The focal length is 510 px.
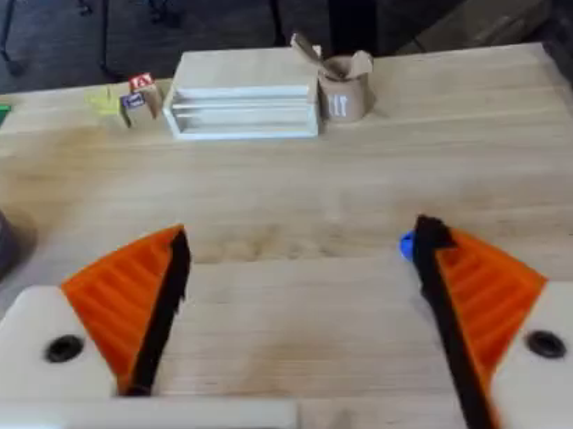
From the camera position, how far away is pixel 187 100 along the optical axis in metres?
0.64

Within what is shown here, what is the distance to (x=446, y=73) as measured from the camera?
0.67 metres

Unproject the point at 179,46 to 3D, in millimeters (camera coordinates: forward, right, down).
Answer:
(2495, -526, -827)

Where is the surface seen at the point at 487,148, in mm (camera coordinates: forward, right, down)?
(582, 230, -76)

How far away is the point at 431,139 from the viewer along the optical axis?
0.60 meters

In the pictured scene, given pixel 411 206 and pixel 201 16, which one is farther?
pixel 201 16

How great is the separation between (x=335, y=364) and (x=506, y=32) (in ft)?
6.51

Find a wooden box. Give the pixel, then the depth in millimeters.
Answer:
(243, 94), 628 millimeters

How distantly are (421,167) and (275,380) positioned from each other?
28.7cm

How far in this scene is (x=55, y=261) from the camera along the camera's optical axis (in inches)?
22.56

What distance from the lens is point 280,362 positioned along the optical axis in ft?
1.52

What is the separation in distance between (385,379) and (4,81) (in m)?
2.68

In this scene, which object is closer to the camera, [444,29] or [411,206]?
[411,206]

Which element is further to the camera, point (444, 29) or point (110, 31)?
point (110, 31)

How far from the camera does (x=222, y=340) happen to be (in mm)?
486

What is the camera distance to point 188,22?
102.41 inches

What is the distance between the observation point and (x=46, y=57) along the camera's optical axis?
2.60 meters

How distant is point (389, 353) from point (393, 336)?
0.65 inches
